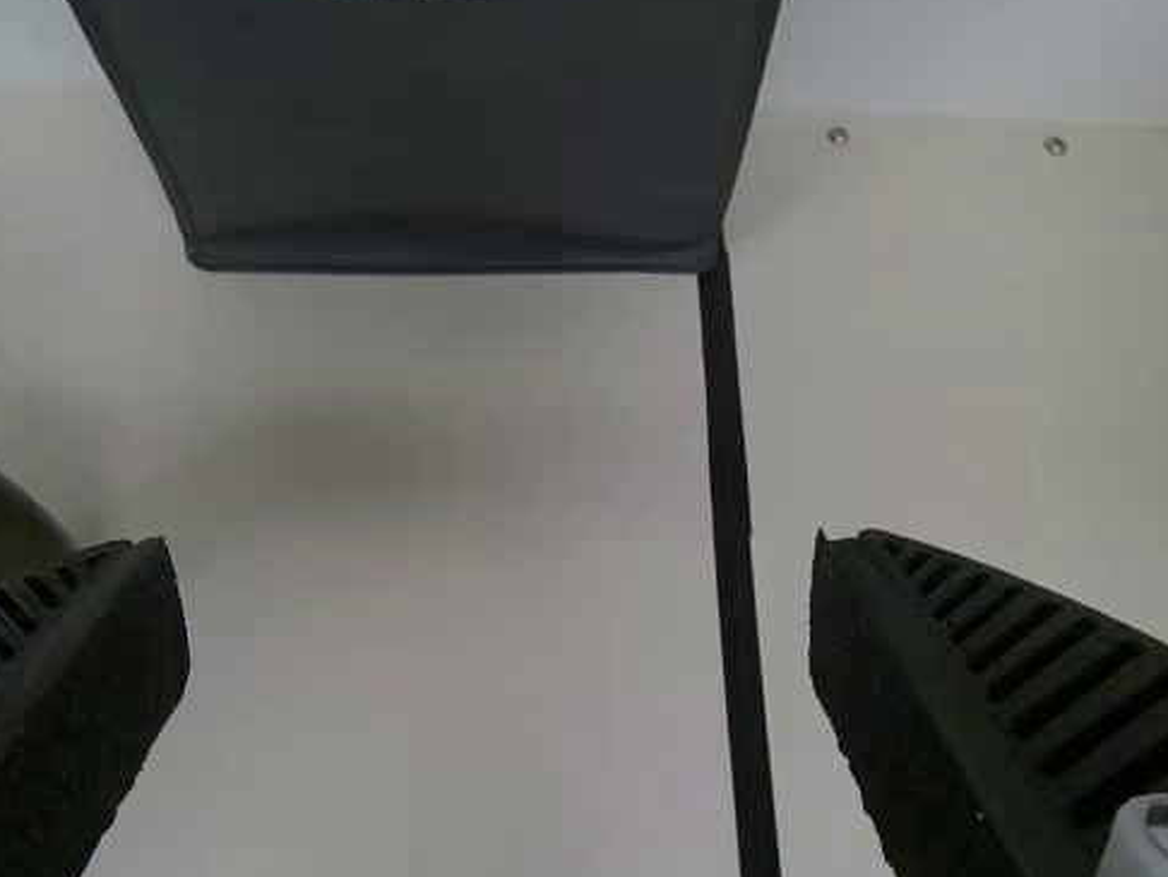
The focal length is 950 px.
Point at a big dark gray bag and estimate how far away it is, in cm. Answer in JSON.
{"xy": [352, 94], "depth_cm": 41.6}
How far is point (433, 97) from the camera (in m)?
0.418
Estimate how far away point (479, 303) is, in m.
0.523
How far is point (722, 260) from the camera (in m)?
0.544
